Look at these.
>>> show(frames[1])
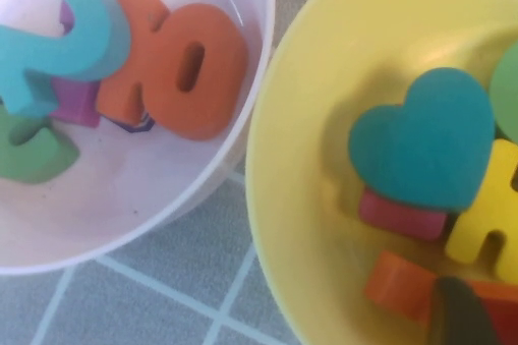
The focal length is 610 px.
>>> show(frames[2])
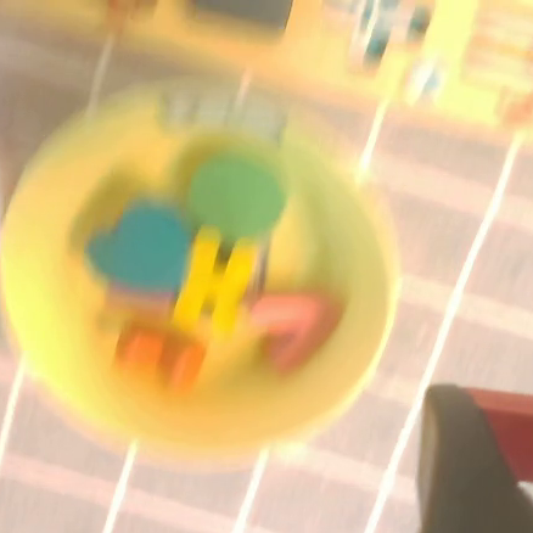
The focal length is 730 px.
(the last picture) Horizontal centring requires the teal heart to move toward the right.
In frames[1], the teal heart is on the right.
